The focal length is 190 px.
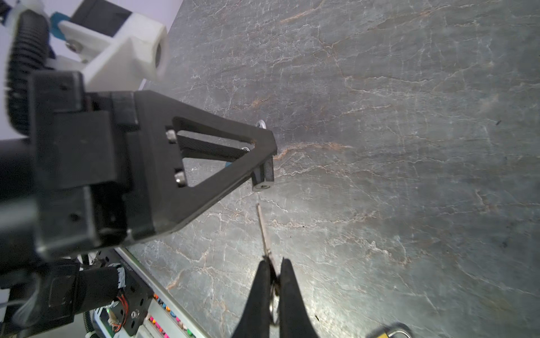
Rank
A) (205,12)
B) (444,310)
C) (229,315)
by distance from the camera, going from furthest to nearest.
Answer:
(205,12) > (229,315) > (444,310)

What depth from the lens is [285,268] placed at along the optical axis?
0.080 meters

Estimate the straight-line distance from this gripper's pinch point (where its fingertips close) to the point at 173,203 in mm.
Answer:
56

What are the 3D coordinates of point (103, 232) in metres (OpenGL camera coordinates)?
(-0.059, -0.023, -0.066)

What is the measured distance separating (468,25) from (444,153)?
160mm

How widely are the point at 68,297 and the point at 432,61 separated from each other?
1.919 feet

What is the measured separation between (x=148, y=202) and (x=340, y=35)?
1.151 feet

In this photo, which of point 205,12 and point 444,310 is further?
point 205,12

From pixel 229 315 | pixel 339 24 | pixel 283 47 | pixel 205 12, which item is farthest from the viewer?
pixel 205 12

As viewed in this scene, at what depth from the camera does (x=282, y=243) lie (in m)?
0.261

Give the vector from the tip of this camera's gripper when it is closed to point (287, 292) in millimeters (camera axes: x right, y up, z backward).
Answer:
(6, 8, 28)

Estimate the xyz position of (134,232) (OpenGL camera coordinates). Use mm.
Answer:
(-57, -27, -78)

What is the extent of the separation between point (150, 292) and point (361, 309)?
343mm

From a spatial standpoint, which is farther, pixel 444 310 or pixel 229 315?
pixel 229 315

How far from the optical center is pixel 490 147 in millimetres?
196

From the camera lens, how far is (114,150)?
0.073 metres

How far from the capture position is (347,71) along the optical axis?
0.287m

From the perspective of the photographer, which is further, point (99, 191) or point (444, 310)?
point (444, 310)

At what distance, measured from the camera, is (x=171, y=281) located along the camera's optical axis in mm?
324

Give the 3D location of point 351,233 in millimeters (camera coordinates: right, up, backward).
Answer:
(95, -80, -229)

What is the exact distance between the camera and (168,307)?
1.037 ft

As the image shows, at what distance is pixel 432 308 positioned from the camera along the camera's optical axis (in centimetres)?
18.3

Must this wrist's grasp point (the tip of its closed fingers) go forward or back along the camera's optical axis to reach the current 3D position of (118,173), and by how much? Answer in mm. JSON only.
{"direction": "back", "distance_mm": 21}

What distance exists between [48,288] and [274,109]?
15.87 inches

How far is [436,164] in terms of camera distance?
21.1 cm

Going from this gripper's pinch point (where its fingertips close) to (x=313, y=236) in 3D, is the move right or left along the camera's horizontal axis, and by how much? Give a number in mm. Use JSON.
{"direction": "right", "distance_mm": 54}

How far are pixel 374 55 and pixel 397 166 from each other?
0.521 feet
